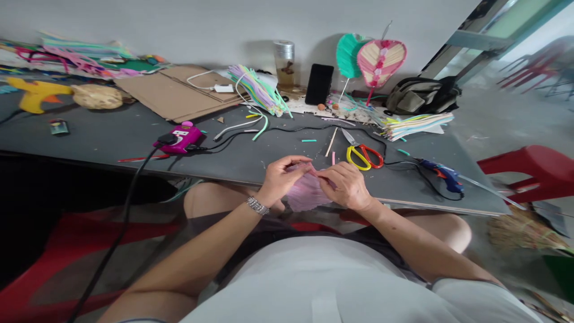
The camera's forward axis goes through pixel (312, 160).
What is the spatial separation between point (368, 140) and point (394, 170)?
0.481 ft

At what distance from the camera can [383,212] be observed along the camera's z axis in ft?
0.886

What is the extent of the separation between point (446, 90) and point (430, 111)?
93mm

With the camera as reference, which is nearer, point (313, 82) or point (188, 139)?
point (188, 139)

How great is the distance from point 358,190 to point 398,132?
34.4cm

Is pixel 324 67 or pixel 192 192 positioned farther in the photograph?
pixel 324 67

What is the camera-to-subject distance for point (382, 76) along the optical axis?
0.510m

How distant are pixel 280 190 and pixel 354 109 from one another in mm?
499

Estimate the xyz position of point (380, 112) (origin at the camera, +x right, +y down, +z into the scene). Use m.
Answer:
(0.261, -0.247, 0.564)

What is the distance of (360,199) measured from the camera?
0.272 metres

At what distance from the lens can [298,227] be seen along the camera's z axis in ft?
1.540

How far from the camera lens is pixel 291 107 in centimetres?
53.0

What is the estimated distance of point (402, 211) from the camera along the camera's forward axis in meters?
0.475

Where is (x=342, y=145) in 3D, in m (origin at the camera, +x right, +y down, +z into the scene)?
(0.093, -0.062, 0.445)

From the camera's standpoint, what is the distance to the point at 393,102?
1.800 feet

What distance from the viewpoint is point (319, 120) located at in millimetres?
511

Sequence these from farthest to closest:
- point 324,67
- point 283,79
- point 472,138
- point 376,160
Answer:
point 472,138 > point 283,79 > point 324,67 > point 376,160

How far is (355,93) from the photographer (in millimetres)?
592

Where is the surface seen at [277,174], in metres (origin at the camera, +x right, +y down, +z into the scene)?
(-0.066, 0.035, 0.280)

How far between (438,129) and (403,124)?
0.641 ft

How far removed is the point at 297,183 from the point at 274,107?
1.137ft

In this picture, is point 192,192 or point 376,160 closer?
point 192,192

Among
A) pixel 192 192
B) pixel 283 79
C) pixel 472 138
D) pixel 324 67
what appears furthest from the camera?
pixel 472 138
